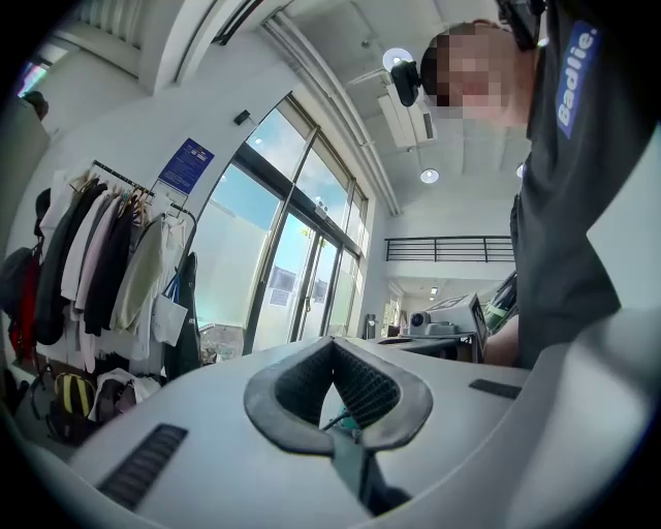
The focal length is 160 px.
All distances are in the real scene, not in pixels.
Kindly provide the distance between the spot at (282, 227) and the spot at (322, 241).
0.95 m
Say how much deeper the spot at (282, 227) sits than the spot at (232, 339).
0.55 m
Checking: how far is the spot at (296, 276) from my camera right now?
2.42 m
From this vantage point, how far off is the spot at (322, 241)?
2.93 m
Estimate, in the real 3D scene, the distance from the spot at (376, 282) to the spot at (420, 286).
1.93 m
